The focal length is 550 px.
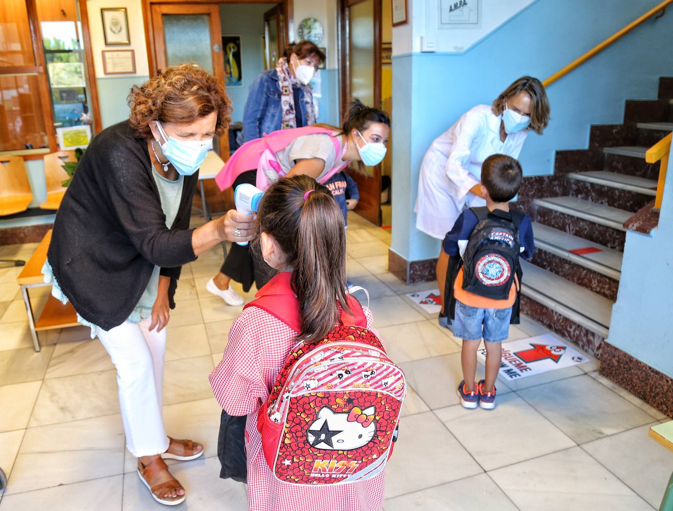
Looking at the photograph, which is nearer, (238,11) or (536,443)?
(536,443)

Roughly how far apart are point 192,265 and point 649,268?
3.25 metres

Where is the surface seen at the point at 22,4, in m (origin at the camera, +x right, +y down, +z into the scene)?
(-2.71, -2.17, 4.71)

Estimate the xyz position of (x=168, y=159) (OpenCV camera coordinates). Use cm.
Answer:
(-48, -28, 157)

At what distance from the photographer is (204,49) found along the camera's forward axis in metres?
5.59

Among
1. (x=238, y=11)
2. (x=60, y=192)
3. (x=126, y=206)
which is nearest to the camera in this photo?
(x=126, y=206)

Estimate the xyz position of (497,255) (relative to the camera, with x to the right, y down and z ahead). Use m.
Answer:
(0.63, 0.00, 2.15)

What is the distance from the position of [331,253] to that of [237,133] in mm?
6930

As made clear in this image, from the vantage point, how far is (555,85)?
3615 millimetres

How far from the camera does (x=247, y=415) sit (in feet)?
4.43

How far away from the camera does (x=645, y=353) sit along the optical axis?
2.38m

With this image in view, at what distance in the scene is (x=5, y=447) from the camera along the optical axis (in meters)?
2.23

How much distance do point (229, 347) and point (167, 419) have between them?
1.38 metres

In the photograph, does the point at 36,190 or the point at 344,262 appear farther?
the point at 36,190

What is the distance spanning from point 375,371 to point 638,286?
1.82 metres

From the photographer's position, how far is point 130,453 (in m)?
2.18

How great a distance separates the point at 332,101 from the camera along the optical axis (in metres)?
5.75

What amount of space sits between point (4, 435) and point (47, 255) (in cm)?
115

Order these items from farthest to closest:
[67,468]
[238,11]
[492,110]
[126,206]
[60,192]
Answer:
[238,11], [60,192], [492,110], [67,468], [126,206]

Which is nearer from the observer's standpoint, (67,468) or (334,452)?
(334,452)

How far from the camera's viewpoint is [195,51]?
563cm

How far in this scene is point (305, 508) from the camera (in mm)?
1236

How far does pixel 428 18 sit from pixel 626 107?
64.1 inches
